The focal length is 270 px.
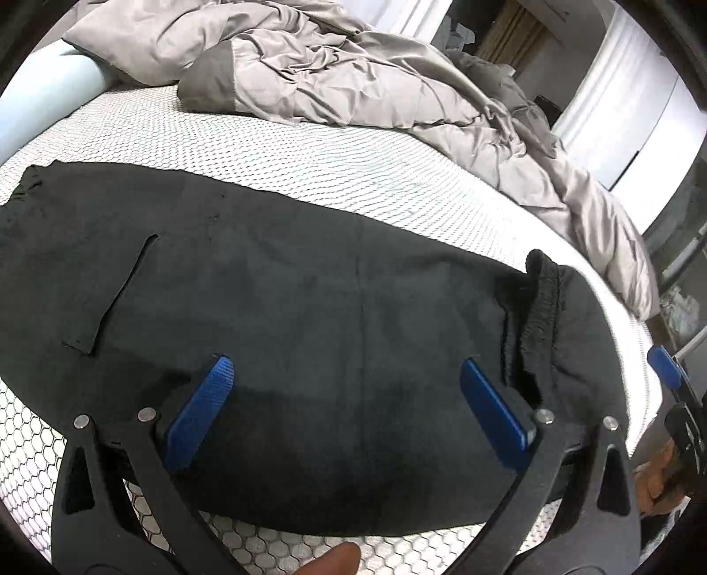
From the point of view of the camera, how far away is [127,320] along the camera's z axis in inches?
5.33

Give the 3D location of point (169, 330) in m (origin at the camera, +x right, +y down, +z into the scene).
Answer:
(-0.114, 0.032, 0.145)

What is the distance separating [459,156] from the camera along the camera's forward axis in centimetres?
59.9

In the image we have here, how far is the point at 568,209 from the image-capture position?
607mm

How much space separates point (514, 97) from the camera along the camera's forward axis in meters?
0.610

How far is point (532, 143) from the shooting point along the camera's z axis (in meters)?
0.607

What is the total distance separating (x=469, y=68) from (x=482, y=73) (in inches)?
2.40

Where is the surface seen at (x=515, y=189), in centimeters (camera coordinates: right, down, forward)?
(45.5, -24.7, 60.2)

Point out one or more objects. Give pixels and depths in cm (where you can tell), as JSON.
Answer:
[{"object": "gray blanket", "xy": [353, 75], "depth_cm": 47.3}, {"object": "stretchy band", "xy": [541, 310]}, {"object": "pocket slit", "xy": [119, 296], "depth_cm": 14.2}, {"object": "pants", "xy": [309, 301]}, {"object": "bed", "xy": [309, 150]}]

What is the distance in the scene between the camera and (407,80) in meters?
0.515

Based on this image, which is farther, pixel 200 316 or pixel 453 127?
pixel 453 127

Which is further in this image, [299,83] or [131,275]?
[299,83]

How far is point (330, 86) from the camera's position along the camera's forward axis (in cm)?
45.2

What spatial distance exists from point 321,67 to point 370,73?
0.113 meters

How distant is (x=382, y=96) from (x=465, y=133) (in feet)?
0.853

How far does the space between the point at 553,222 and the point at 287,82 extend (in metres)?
0.785

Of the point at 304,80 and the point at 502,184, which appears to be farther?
the point at 502,184

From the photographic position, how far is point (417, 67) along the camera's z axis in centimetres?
54.6
